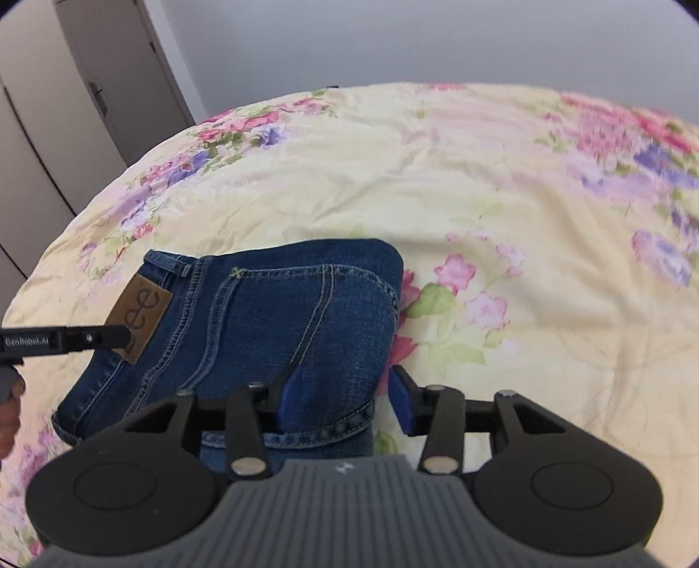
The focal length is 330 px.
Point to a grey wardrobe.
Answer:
(65, 109)

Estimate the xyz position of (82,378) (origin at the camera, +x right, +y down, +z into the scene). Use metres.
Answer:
(-0.226, 0.072, 0.205)

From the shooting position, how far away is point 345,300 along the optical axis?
20.0cm

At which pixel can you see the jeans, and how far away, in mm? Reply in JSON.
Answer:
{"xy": [271, 323], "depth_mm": 205}

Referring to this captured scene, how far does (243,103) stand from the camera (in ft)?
7.004

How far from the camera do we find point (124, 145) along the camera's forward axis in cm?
181.4

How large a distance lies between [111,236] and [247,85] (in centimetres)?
211.3

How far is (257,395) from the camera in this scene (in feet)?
0.299

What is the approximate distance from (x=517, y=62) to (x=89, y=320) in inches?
70.52

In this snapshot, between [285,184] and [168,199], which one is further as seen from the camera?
[168,199]

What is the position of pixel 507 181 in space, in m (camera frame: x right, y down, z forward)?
(0.165, -0.116, 0.293)

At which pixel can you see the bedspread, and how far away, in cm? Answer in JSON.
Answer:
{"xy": [524, 218], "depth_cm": 25.4}

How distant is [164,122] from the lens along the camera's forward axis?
2048mm

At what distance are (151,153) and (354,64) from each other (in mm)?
1390

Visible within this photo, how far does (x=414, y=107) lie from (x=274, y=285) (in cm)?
43.1

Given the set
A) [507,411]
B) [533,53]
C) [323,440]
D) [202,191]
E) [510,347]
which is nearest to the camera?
[507,411]

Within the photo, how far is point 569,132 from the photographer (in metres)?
0.340

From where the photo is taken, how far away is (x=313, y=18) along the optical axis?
137.3 centimetres

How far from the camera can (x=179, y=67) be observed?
1951 millimetres

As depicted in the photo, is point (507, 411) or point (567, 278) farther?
point (567, 278)
